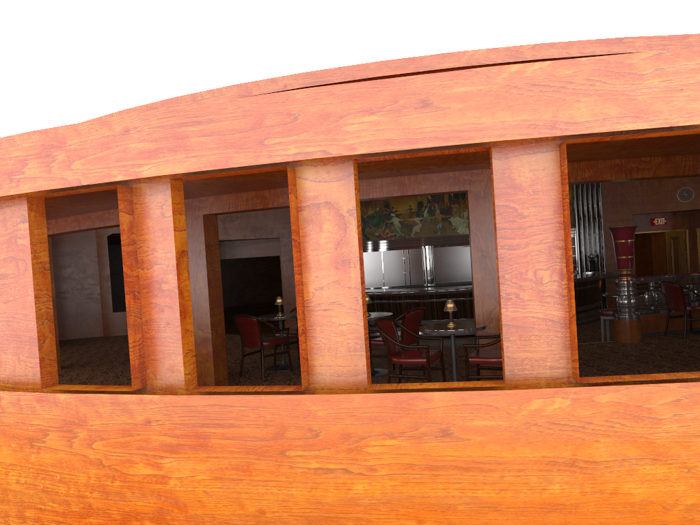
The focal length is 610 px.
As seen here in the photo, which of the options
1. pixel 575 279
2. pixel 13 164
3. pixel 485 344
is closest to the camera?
pixel 13 164

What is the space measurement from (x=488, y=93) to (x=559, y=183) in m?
0.71

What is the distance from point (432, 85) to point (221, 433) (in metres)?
2.56

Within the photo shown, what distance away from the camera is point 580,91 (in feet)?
11.4

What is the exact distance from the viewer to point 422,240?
15.6m

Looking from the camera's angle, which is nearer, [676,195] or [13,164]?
[13,164]

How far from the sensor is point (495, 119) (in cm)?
354

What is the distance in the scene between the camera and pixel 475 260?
6.22m

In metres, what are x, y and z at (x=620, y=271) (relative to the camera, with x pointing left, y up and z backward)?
(-3.80, -0.01, -8.53)

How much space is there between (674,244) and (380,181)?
524 inches

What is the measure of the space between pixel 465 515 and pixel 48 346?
3.26 m

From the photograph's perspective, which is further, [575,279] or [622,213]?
[622,213]

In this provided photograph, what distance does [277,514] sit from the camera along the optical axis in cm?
389

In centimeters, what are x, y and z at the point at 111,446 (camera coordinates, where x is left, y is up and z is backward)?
(167, -123, -424)

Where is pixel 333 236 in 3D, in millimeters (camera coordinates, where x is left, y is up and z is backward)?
(109, 222, -3957)

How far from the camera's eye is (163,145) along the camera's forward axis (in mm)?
3993

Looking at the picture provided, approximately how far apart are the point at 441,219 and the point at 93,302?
28.4 feet

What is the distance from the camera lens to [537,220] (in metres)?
3.74

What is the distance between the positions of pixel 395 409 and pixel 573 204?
44.3ft

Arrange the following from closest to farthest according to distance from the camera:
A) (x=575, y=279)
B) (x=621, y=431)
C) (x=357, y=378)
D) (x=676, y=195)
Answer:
1. (x=621, y=431)
2. (x=357, y=378)
3. (x=575, y=279)
4. (x=676, y=195)

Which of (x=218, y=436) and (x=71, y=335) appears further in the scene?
(x=71, y=335)

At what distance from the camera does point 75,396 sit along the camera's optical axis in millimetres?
4325

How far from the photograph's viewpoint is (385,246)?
51.3 ft
